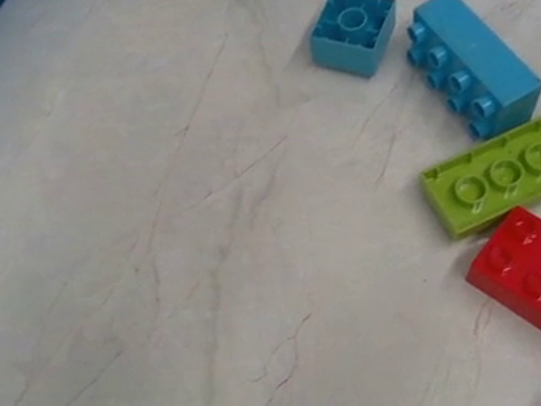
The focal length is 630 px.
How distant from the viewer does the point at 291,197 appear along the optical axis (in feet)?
0.94

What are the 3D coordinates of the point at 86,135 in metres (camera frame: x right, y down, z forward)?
(-0.096, -0.035, 0.321)

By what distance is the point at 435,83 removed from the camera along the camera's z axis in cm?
28.7

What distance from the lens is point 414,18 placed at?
28.4cm

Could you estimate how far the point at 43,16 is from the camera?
1.192ft

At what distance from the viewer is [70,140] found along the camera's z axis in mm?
321

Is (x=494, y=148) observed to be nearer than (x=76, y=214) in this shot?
Yes

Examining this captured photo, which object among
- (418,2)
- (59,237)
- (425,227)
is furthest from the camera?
(418,2)

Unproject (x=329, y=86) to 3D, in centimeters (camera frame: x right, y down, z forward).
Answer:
(2.8, -5.7, 30.9)

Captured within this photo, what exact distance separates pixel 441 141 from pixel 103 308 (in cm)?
17.0

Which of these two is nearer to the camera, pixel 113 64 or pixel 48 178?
pixel 48 178

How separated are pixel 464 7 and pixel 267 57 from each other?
0.10 meters

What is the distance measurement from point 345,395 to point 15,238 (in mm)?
175

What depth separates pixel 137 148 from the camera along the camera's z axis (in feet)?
1.02

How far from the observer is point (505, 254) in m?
0.24

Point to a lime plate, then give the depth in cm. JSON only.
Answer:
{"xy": [510, 172], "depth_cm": 26.6}

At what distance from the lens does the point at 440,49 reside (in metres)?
0.27

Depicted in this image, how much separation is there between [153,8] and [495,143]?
0.20 meters
